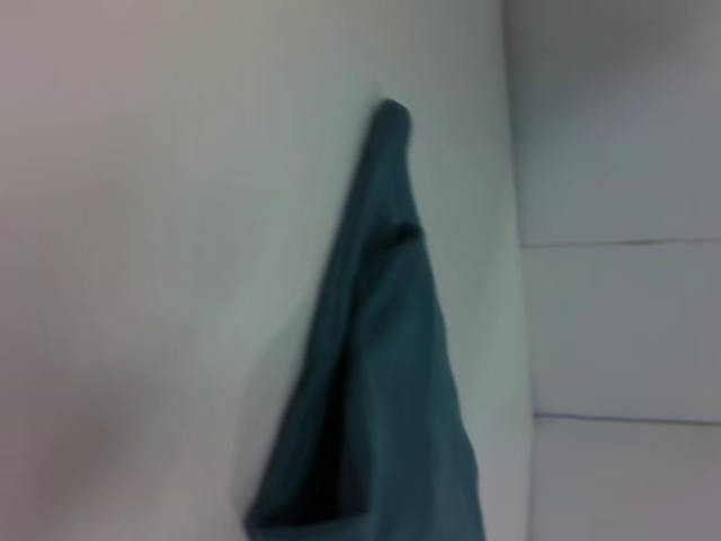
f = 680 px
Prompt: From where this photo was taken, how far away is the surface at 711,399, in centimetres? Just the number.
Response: 116.3

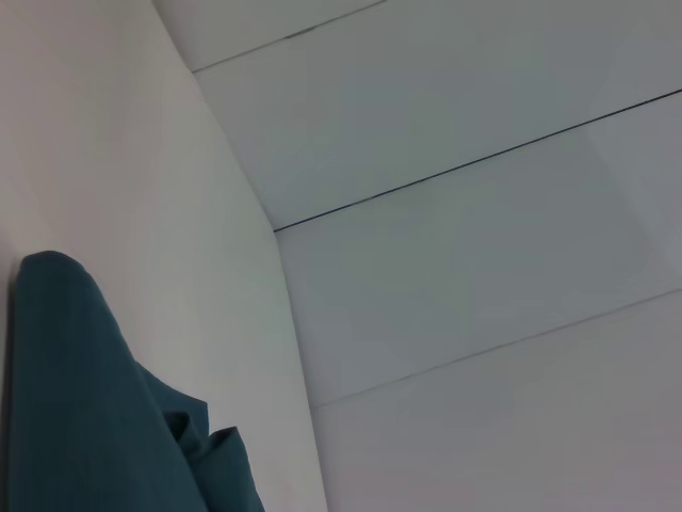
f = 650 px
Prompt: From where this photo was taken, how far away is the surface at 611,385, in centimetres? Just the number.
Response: 91.5

